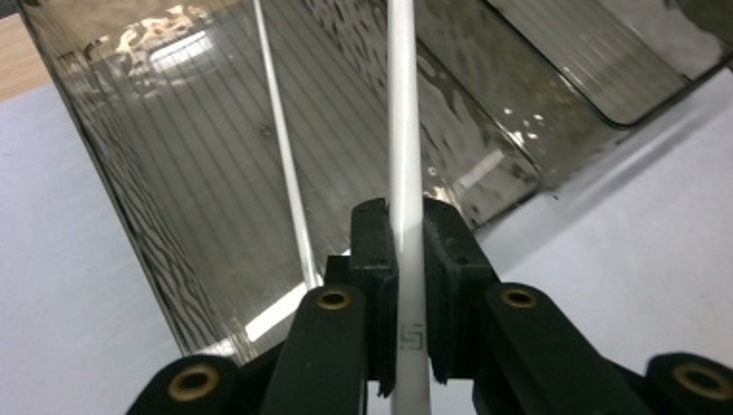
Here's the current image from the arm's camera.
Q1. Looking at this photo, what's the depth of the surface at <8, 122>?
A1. 25.4 centimetres

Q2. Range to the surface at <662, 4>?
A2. 27.6 centimetres

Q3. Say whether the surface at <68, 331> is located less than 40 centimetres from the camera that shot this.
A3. Yes

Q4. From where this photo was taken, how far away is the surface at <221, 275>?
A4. 22.4 centimetres

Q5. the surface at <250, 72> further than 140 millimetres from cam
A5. Yes

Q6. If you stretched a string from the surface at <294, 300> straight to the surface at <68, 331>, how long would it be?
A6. 11.6 centimetres

